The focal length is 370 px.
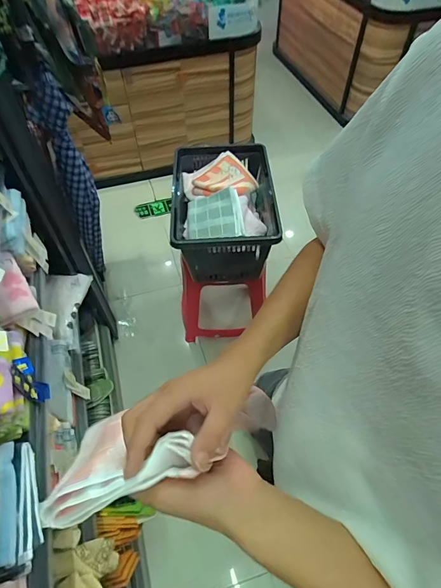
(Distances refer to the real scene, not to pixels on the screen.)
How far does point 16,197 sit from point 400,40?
2459mm

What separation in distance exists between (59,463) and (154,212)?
6.083 ft

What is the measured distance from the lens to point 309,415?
36.7 cm

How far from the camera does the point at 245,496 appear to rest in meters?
0.314

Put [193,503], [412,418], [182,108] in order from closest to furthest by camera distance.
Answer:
[412,418] < [193,503] < [182,108]

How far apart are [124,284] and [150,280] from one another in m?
0.164

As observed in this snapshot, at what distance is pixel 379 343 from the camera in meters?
0.273

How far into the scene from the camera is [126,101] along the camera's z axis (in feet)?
7.289

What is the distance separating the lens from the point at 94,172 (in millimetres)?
2552

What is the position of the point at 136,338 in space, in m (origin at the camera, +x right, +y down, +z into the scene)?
(-0.436, 0.232, 1.899)

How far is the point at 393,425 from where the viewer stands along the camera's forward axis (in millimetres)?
267

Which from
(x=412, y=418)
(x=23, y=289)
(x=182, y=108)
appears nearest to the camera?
(x=412, y=418)

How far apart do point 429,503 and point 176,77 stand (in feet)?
7.903

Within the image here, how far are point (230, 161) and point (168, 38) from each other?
1.128 meters

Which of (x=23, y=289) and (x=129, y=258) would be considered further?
(x=129, y=258)

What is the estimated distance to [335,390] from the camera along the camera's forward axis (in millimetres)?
331

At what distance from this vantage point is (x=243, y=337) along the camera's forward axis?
40.5 cm

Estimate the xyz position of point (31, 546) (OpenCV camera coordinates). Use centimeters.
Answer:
(-31.1, 41.6, 60.3)

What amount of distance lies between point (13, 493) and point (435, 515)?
2.152 feet

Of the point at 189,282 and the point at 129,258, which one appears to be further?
the point at 129,258

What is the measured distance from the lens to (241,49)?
209.5 centimetres

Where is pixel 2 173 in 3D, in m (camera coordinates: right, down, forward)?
(-0.548, -0.303, 0.924)
